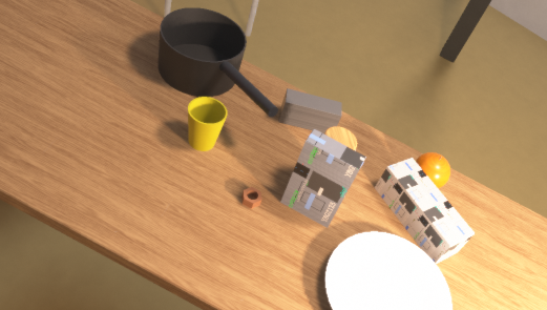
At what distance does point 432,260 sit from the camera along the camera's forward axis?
3.108 feet

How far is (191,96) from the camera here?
3.646 feet

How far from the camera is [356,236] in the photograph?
944 mm

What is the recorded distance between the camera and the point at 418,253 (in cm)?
95.3

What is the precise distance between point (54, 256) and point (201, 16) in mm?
946

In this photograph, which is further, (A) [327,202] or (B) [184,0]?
(B) [184,0]

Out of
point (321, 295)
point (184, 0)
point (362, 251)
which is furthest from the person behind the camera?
point (184, 0)

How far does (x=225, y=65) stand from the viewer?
3.448 ft

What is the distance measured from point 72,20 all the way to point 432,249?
2.845 feet

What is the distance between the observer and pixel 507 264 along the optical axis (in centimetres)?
101.1

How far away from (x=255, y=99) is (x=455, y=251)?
18.48 inches

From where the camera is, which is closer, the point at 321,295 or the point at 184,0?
the point at 321,295

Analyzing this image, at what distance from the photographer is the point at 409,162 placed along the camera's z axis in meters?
1.033

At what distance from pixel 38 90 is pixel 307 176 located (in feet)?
1.704

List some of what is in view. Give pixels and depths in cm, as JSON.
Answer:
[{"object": "box", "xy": [423, 210], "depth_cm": 95.8}, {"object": "pot", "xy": [205, 44], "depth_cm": 121.6}, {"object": "plate", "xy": [388, 294], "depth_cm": 90.3}, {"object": "block", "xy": [309, 111], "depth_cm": 108.9}]

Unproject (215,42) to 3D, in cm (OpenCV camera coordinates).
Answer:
(-12.5, -24.7, 120.5)

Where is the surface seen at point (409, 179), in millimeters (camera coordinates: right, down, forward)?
(260, 46, 1003)

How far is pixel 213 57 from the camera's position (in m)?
1.200
